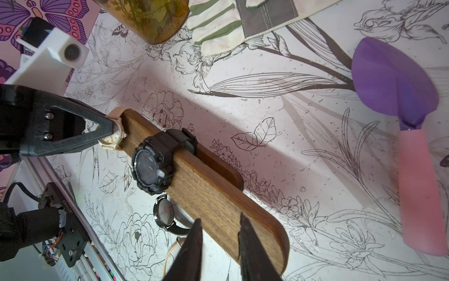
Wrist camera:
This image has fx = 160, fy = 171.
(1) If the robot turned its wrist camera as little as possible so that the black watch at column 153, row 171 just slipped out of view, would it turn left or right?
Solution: right
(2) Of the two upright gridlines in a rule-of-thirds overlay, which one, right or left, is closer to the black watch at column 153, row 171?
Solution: left
